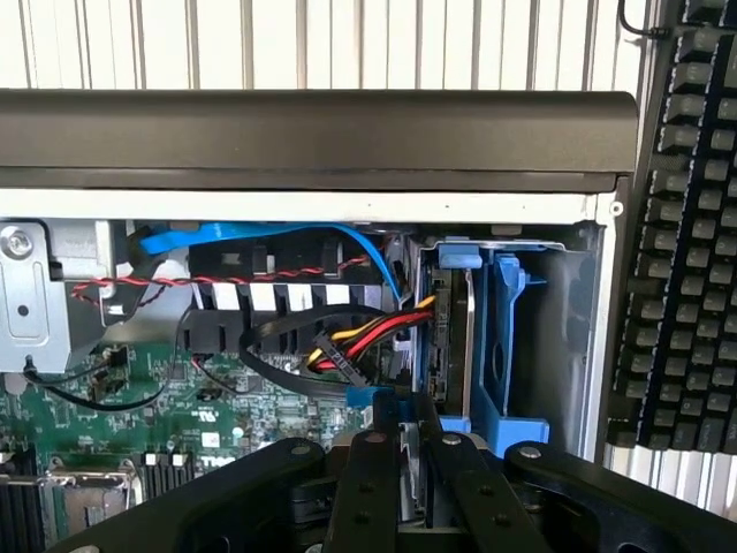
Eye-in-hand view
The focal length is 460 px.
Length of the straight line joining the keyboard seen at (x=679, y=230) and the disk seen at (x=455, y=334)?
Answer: About 0.216 m
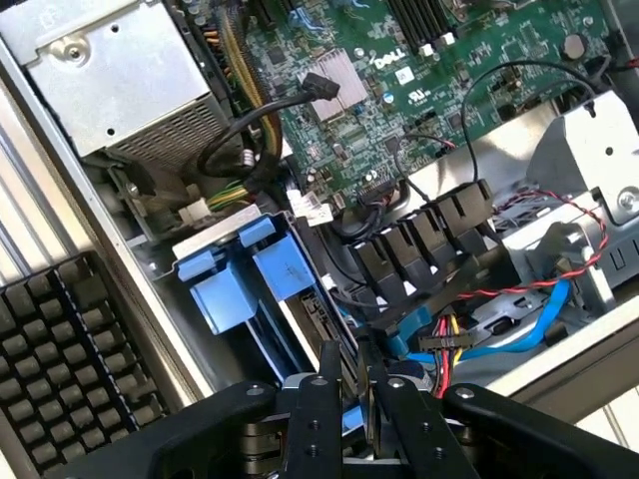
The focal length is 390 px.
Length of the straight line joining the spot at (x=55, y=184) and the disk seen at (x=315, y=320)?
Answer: About 0.267 m
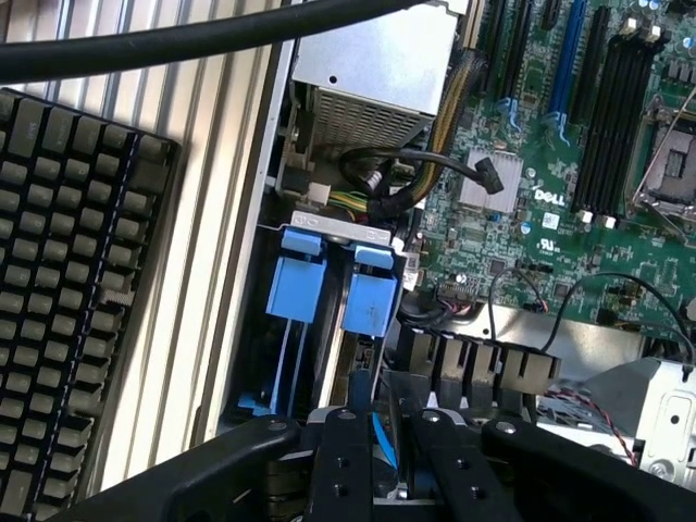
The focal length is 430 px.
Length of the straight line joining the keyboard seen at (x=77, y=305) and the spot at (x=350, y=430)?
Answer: About 0.269 m
